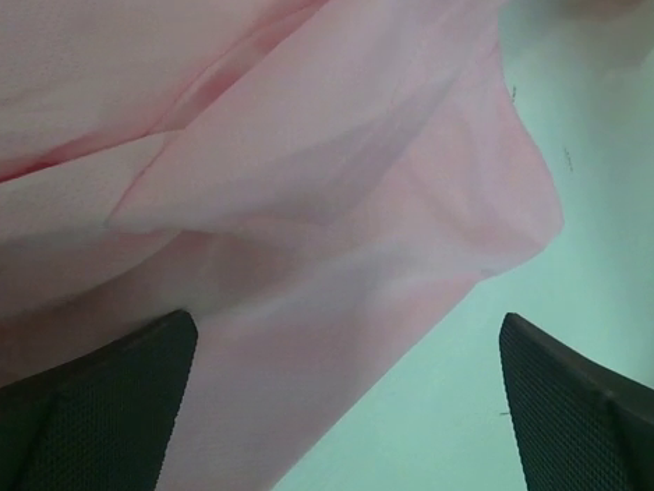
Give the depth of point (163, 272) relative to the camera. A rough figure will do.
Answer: 15 centimetres
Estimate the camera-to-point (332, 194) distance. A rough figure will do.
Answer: 19 centimetres
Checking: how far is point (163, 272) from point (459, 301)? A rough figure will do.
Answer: 15 centimetres
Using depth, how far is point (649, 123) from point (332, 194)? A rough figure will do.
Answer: 38 centimetres
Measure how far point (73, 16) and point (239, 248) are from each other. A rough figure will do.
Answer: 7 centimetres
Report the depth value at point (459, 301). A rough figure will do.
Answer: 25 centimetres
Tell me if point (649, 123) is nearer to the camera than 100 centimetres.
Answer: yep
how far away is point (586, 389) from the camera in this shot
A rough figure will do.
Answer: 9 centimetres
